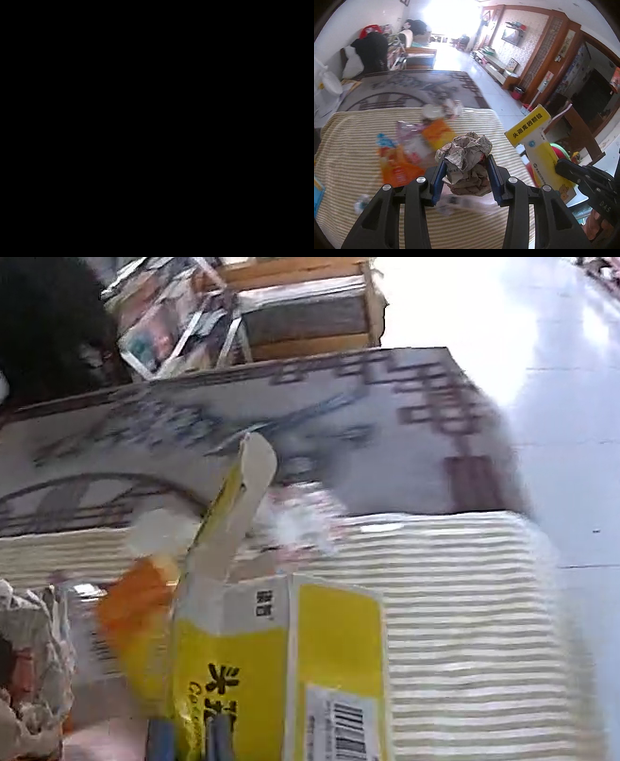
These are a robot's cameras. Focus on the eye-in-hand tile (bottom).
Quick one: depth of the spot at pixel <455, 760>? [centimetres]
about 30.4 centimetres

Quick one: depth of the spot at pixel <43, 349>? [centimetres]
about 91.6 centimetres

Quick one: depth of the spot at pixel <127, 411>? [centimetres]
about 73.9 centimetres

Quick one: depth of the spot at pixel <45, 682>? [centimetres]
about 17.5 centimetres

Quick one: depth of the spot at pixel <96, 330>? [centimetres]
about 101.0 centimetres

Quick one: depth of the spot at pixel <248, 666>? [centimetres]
about 13.5 centimetres

